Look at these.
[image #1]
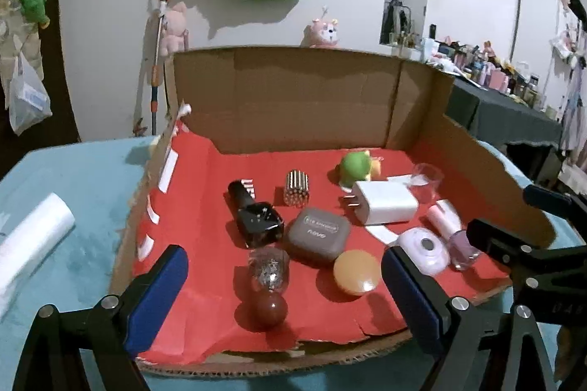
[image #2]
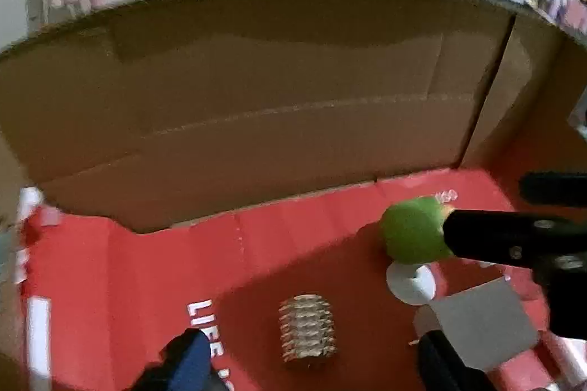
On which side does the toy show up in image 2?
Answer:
Right
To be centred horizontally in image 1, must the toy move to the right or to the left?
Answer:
Right
